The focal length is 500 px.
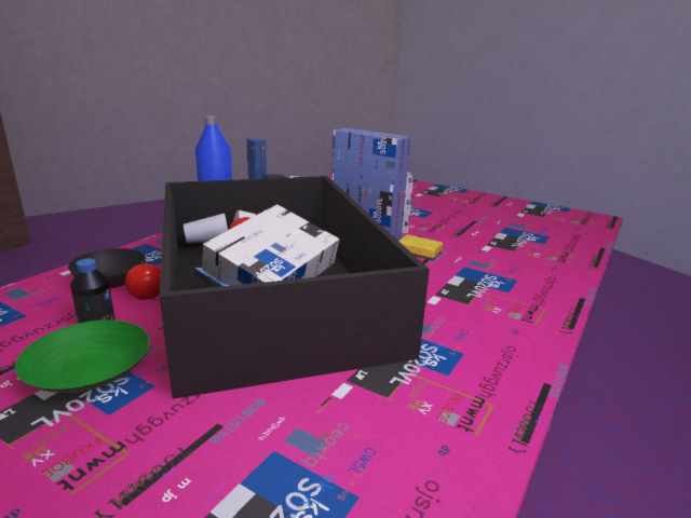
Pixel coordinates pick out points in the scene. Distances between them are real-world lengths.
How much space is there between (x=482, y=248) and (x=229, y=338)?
822 millimetres

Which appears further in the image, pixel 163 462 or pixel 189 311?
pixel 189 311

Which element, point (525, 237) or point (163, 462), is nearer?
point (163, 462)

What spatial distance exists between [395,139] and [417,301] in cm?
53.3

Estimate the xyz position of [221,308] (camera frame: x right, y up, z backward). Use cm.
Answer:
(-17.4, -6.9, -69.7)

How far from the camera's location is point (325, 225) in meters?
1.307

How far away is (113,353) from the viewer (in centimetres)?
82.2

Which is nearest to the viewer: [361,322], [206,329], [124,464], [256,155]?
[124,464]

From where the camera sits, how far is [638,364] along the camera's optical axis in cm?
228.5

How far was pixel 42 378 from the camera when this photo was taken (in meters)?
0.747

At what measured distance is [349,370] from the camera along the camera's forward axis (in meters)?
0.810

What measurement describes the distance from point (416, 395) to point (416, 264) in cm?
20.3

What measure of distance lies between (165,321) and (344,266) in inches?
21.83

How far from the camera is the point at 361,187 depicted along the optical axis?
129.1cm

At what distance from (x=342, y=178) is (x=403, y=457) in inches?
32.42

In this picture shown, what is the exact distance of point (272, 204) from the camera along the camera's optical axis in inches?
50.12

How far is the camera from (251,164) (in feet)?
5.031

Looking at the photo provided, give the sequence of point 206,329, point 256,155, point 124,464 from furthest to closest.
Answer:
point 256,155 → point 206,329 → point 124,464

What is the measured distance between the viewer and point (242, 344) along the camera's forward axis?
730 millimetres

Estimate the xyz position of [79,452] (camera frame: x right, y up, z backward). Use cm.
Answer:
(-33.9, -24.7, -63.1)

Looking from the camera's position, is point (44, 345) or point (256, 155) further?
point (256, 155)

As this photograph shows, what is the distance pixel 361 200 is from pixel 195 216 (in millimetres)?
421

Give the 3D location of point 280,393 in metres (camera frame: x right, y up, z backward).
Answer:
(-0.099, -0.204, -0.751)
